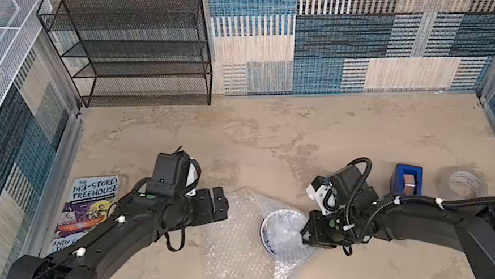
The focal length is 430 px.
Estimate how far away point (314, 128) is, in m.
1.16
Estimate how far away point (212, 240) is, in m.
0.95
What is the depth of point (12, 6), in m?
0.93
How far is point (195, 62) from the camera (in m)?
1.16
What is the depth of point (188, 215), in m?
0.79
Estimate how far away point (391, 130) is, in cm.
116.2
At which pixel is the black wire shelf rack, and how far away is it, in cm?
(122, 41), 112.1 cm
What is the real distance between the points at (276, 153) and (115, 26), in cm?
51.6
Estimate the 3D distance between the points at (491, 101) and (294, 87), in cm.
57.5
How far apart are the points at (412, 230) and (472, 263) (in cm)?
13.1
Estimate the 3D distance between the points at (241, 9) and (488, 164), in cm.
73.8
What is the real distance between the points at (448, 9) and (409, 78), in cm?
23.3
